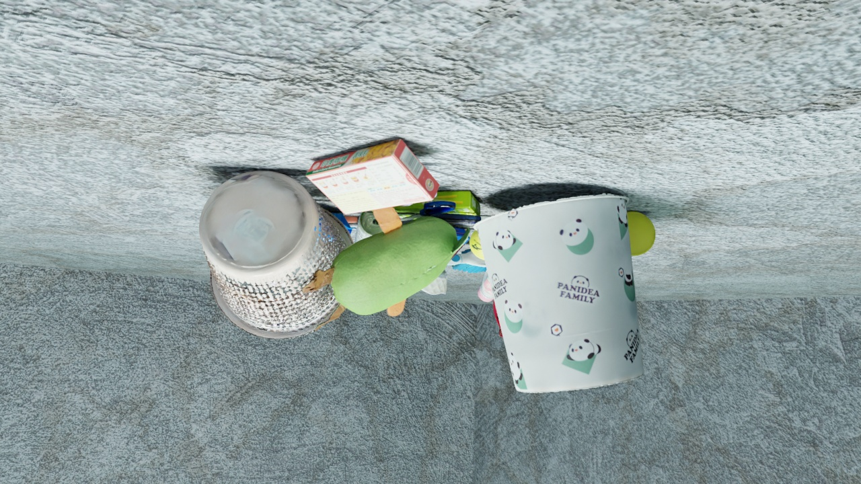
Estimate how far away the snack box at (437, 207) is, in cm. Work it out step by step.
Opposite edges: (395, 208), (480, 210)
True size across the view ≈ 12.9 cm
Size in pixels = √((480 - 395)² + (210 - 208)²) = 85 px
Focal length ≈ 620 px
Depth = focal length × true size / size in pixels = 620 × 12.9 / 85 = 94.1 cm
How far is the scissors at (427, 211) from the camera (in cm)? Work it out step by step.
Opposite edges: (360, 215), (480, 215)
True size across the view ≈ 17.6 cm
Size in pixels = 480 - 360 = 120 px
Depth = focal length × true size / size in pixels = 620 × 17.6 / 120 = 90.9 cm
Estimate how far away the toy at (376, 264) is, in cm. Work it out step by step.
Opposite edges: (338, 302), (468, 233)
True size across the view ≈ 20.6 cm
Size in pixels = √((468 - 338)² + (302 - 233)²) = 147 px
Depth = focal length × true size / size in pixels = 620 × 20.6 / 147 = 86.9 cm
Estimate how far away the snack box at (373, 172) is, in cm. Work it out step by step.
Opposite edges: (307, 171), (438, 188)
True size across the view ≈ 15.6 cm
Size in pixels = √((438 - 307)² + (188 - 171)²) = 132 px
Depth = focal length × true size / size in pixels = 620 × 15.6 / 132 = 73.3 cm
